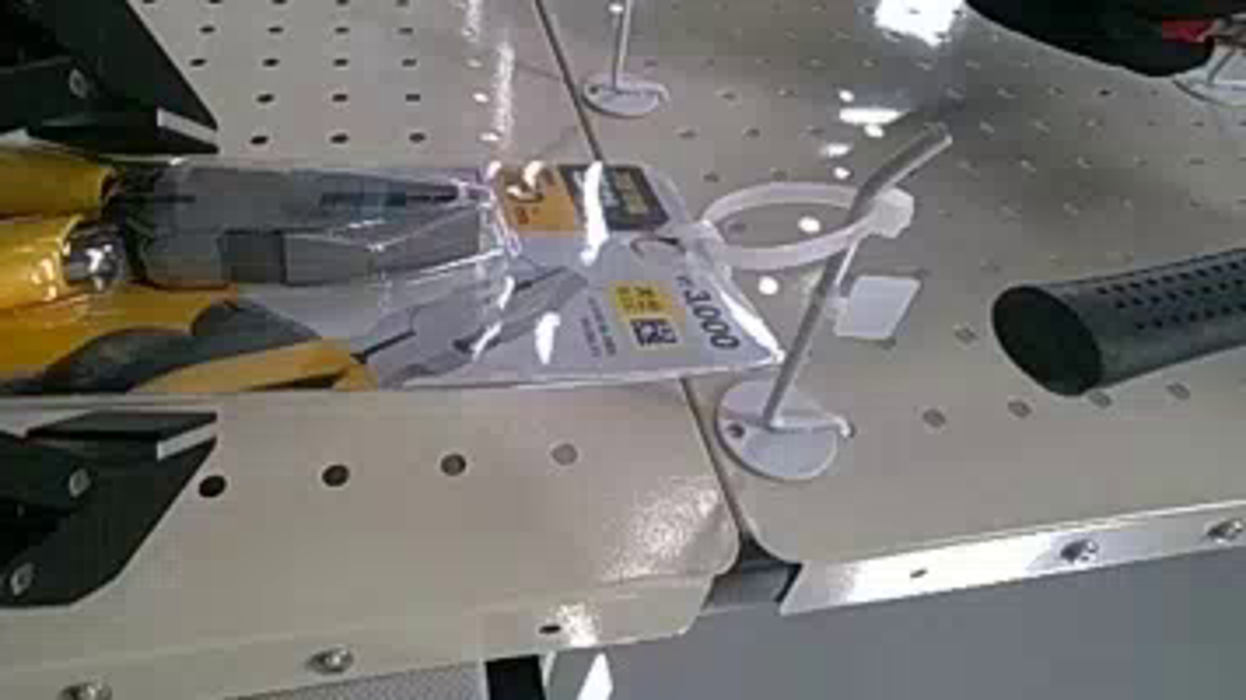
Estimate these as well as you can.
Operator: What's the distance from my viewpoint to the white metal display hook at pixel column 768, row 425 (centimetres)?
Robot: about 20.7 cm
